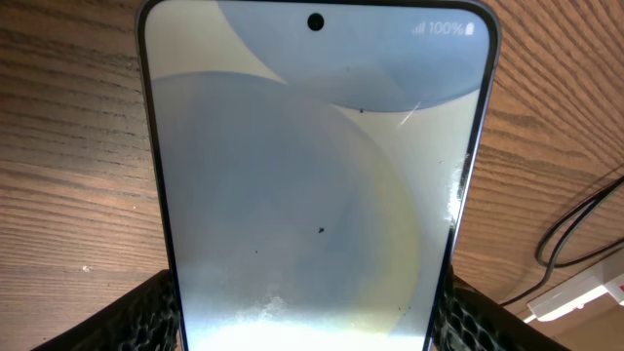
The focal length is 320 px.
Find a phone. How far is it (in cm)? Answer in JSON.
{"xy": [317, 97], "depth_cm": 6.9}
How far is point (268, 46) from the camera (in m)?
0.065
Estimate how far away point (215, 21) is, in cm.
6.3
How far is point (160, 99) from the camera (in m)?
0.070
